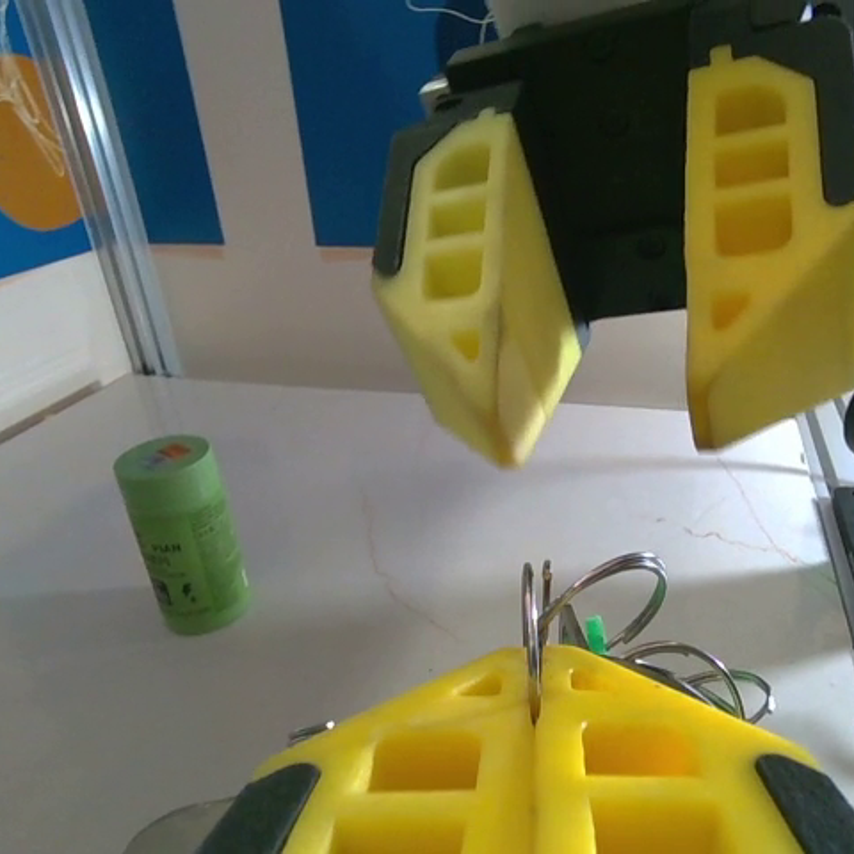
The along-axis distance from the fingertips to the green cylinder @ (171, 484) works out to 24.3 cm.
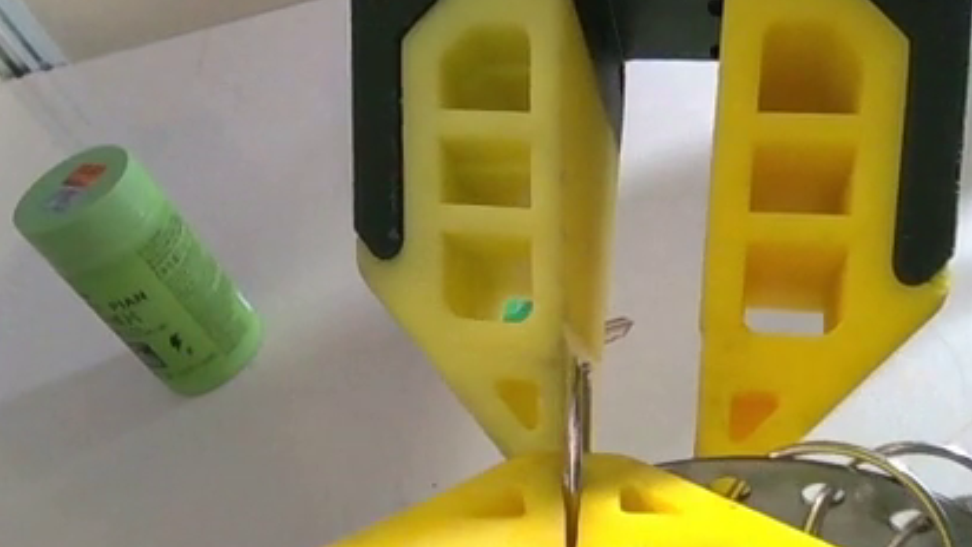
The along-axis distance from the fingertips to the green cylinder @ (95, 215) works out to 23.3 cm.
